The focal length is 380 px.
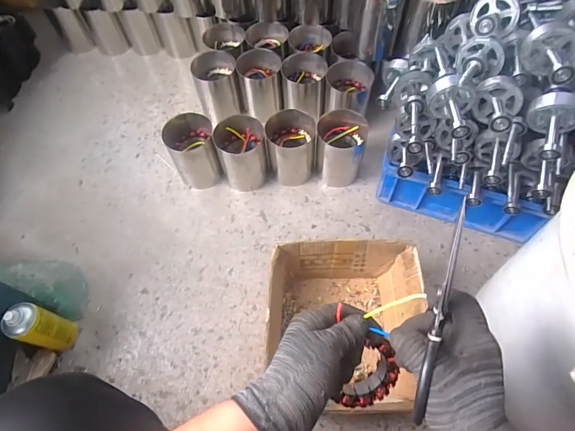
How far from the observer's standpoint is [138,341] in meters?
0.808

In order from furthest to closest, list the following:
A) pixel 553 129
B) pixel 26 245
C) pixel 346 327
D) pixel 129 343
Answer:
pixel 26 245 > pixel 129 343 > pixel 553 129 > pixel 346 327

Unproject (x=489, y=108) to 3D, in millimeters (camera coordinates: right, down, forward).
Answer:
(356, -188, 664)

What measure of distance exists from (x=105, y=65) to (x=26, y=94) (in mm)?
254

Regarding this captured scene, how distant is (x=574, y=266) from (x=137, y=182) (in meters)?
0.948

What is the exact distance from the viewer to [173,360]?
2.587ft

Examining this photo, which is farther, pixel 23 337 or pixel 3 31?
pixel 3 31

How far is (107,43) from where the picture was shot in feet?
4.060

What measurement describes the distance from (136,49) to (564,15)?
1174 mm

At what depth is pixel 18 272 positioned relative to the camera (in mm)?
882

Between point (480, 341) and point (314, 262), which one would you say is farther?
point (314, 262)

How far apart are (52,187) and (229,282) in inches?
22.01

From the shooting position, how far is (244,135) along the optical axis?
3.119ft

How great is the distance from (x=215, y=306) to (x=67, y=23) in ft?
3.465

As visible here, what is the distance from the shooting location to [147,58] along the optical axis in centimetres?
127.8

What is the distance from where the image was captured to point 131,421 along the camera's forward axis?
0.368 metres

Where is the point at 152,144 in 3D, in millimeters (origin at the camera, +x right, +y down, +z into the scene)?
(-389, -204, 1081)

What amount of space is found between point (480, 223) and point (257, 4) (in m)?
0.828

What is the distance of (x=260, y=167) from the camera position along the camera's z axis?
0.942 meters

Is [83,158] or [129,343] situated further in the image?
[83,158]

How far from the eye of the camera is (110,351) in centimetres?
80.1

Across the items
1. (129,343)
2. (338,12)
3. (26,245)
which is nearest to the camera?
(129,343)

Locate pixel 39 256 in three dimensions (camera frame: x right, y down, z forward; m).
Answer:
(-0.593, 0.099, 0.899)
